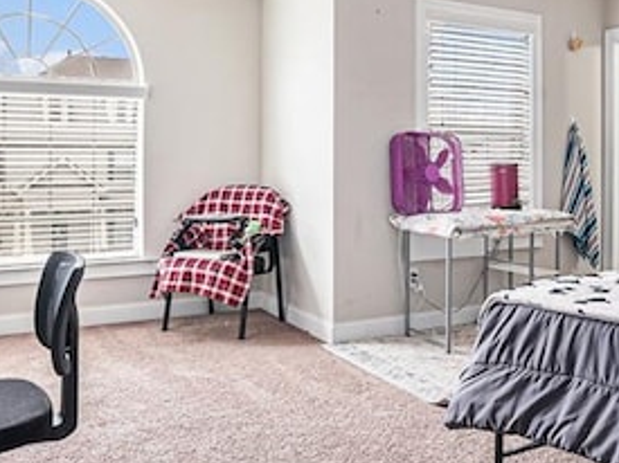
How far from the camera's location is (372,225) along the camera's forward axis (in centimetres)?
446

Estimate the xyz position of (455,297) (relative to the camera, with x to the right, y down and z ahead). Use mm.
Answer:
(1010, 446, 4760)

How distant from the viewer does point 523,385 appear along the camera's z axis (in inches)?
79.0

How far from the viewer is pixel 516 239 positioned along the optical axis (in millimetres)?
4956

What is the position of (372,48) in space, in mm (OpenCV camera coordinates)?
(408, -1165, 4363)

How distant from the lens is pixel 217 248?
4.99 meters

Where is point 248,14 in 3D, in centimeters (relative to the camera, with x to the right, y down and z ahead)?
(-44, -164, 526)

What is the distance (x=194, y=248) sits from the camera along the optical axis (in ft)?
16.5

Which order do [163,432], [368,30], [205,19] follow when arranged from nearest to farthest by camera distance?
1. [163,432]
2. [368,30]
3. [205,19]

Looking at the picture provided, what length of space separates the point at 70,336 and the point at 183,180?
133 inches

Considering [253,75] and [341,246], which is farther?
[253,75]

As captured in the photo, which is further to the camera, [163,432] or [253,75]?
[253,75]

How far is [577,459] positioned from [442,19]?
306cm

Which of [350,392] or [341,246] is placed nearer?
[350,392]

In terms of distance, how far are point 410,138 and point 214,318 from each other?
1.89 m

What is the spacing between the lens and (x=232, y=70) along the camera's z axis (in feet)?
17.2

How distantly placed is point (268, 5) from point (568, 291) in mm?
3728

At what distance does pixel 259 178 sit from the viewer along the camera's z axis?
5.39m

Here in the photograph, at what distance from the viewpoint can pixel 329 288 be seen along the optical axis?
4.41m

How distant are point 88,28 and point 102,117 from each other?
0.62m

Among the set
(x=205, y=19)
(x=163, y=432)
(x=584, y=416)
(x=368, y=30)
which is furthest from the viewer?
(x=205, y=19)

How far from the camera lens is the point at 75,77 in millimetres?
4885

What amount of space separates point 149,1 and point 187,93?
68cm
